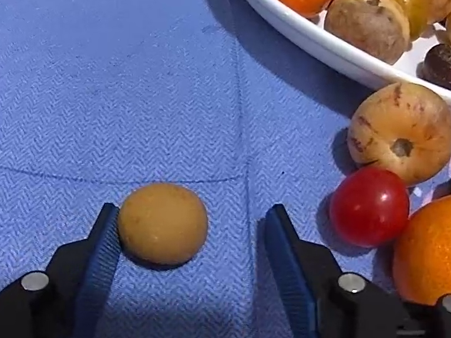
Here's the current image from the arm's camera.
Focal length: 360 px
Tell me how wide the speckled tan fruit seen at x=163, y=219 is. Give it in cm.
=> Approximately 2.9 cm
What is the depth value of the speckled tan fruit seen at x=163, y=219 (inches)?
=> Approximately 4.2 in
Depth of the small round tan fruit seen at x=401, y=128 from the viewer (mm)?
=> Approximately 121 mm
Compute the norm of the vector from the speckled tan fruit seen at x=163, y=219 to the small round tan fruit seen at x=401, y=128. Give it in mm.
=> Approximately 94 mm
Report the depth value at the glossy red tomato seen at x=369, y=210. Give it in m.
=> Approximately 0.110 m
